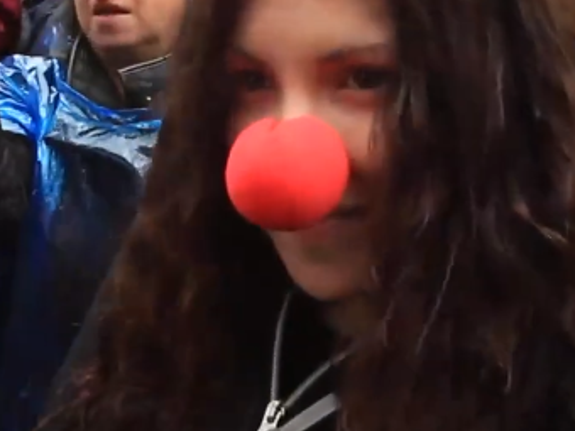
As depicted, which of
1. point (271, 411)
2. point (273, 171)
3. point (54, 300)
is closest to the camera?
point (273, 171)

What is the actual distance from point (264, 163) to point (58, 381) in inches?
29.1

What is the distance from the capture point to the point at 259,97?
1.21 m

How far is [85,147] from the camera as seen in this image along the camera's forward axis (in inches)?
82.1

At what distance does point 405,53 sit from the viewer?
1.11 meters

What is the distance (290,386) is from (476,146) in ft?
1.18

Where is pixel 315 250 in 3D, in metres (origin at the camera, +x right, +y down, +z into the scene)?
(0.03, 0.04, 1.20)

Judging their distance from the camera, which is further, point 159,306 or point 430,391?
point 159,306

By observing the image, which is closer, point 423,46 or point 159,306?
point 423,46

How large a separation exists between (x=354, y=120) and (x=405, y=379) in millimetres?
270

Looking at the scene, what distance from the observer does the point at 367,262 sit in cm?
119

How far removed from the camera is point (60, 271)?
2104 millimetres

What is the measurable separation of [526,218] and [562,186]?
0.18 ft

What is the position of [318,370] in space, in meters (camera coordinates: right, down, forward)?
(0.03, 0.18, 1.26)

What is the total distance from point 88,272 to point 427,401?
1.10 meters

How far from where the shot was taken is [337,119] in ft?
3.68

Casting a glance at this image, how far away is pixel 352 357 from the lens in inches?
46.7

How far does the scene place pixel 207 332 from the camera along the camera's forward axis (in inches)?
51.4

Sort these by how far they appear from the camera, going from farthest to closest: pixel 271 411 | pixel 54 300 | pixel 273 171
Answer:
pixel 54 300 > pixel 271 411 > pixel 273 171

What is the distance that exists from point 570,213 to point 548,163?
6 cm

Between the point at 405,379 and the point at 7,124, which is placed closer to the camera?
the point at 405,379

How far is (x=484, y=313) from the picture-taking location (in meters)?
1.17

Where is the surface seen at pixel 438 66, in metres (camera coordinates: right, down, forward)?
(0.15, -0.15, 1.11)
